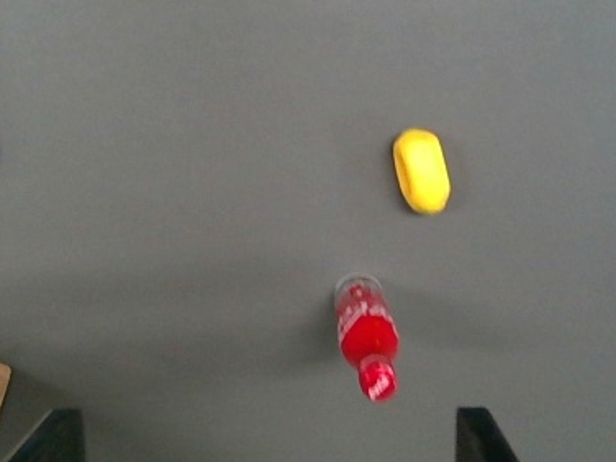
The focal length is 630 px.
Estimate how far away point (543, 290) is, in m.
0.662
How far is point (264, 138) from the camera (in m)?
0.623
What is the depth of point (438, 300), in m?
0.663
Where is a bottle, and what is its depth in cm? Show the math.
Pixel: (369, 341)
Opposite edges: (339, 348), (393, 328)
Size in the image = √((393 − 339)² + (348 − 328)²) = 58 px
Real size ≈ 4.9 cm
Depth = focal length × real size / size in the image = 630 × 4.9 / 58 = 53.2 cm
